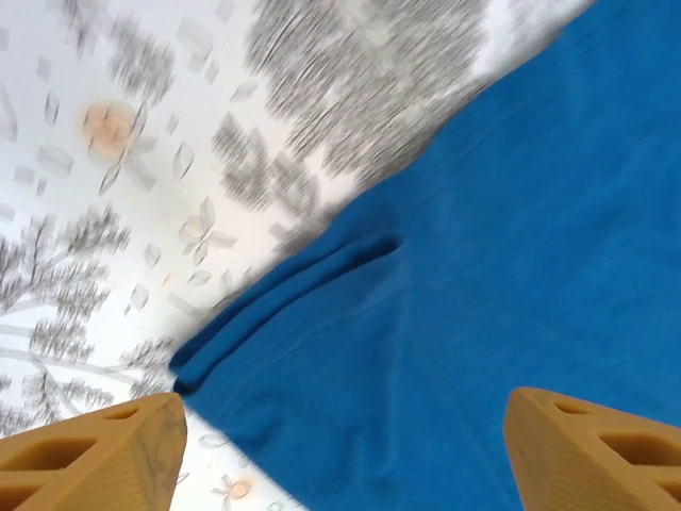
estimated depth of point (493, 115)	19 cm.
real distance point (92, 188) to point (559, 130)	20 cm.
point (367, 134) observed depth	17 cm.
depth difference (point (512, 205) farther than point (92, 188))	7 cm.
depth to point (554, 128)	20 cm.
point (559, 130) distance from viewpoint	20 cm.
distance camera to point (517, 359)	23 cm.
